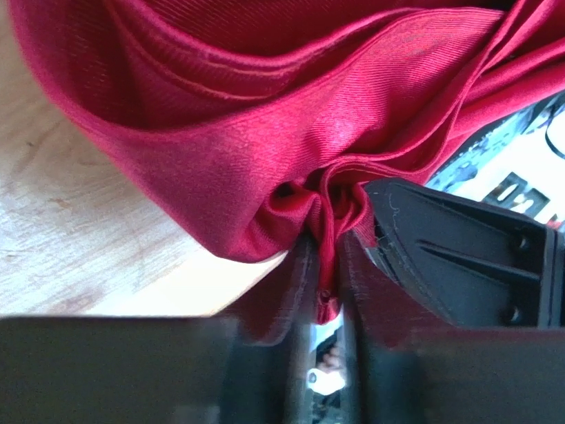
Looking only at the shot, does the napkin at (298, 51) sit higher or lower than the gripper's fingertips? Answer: higher
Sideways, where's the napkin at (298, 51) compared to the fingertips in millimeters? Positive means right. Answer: -5
